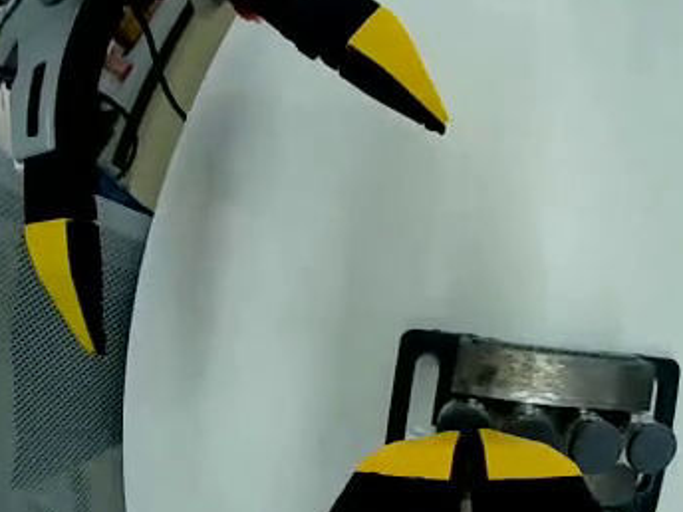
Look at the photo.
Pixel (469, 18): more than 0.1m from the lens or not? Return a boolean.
true
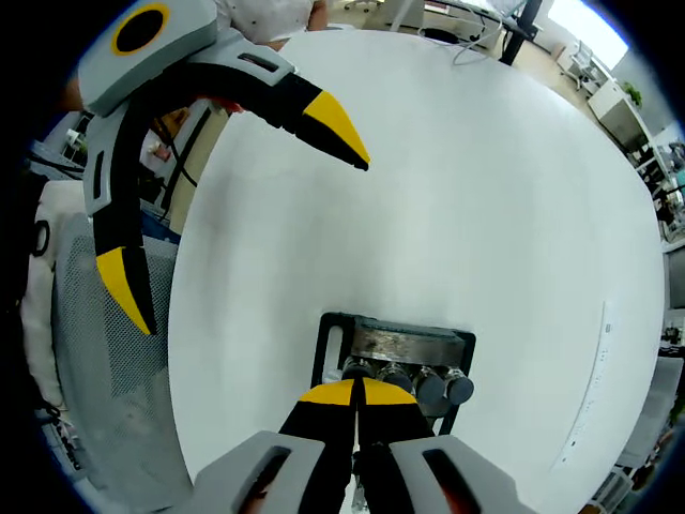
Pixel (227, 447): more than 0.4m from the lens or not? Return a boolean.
false
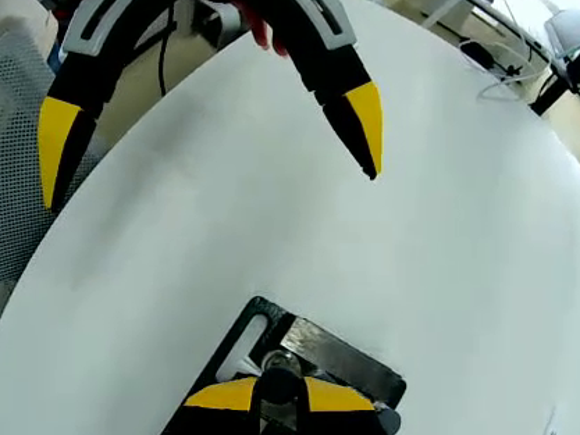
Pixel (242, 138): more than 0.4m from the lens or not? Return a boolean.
false
